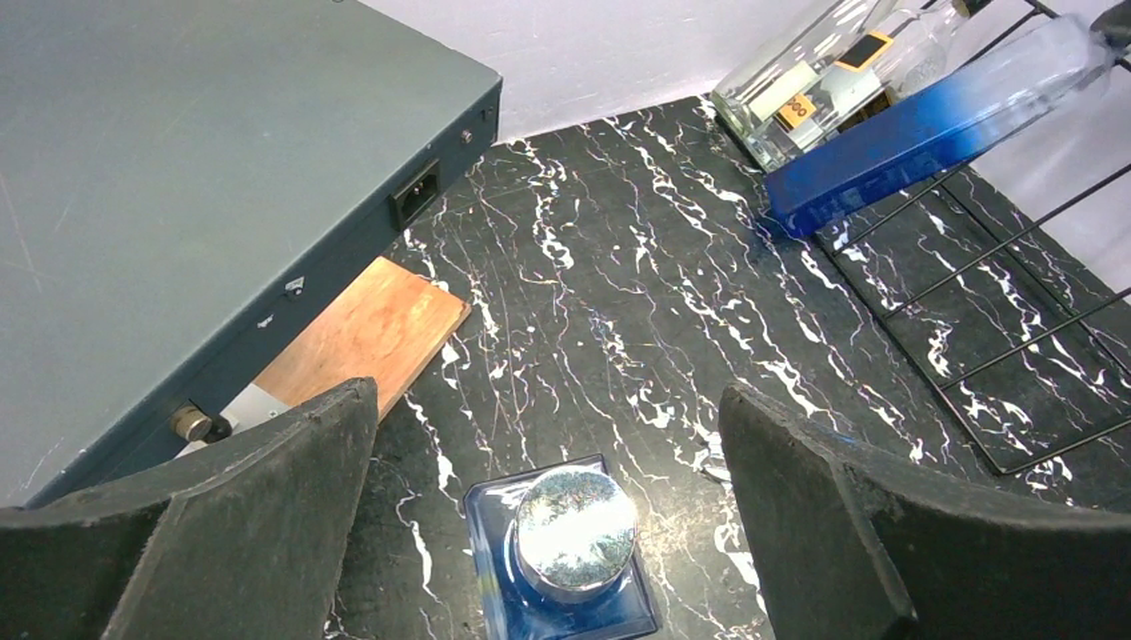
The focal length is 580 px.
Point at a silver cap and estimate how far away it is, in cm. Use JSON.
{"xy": [575, 520], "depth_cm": 15.6}
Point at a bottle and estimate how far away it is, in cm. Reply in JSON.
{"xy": [995, 96], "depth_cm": 49.3}
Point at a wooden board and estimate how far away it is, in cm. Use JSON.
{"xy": [383, 327], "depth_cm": 53.3}
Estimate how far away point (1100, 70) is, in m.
0.467
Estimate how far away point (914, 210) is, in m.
0.665
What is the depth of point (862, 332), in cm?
56.8
